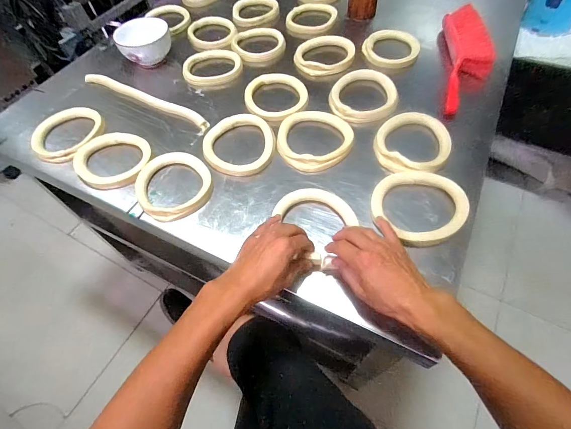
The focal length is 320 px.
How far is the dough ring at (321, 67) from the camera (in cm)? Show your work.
Edges: (294, 62), (355, 47)
True span ≈ 16.0 cm
Span in the image = sqrt((355 - 294)^2 + (62 - 47)^2) = 63 px
Depth = focal length * true span / span in the image = 320 * 16.0 / 63 = 81.3 cm
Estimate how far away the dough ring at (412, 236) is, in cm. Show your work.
Edges: (370, 207), (470, 207)
True span ≈ 16.6 cm
Span in the image = 470 - 370 = 100 px
Depth = focal length * true span / span in the image = 320 * 16.6 / 100 = 53.1 cm
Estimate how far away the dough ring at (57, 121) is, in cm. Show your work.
Edges: (40, 159), (95, 110)
True span ≈ 16.0 cm
Span in the image = sqrt((95 - 40)^2 + (159 - 110)^2) = 74 px
Depth = focal length * true span / span in the image = 320 * 16.0 / 74 = 69.2 cm
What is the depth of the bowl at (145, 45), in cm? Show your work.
Edges: (113, 40), (171, 40)
True span ≈ 15.5 cm
Span in the image = 171 - 113 = 58 px
Depth = focal length * true span / span in the image = 320 * 15.5 / 58 = 85.5 cm
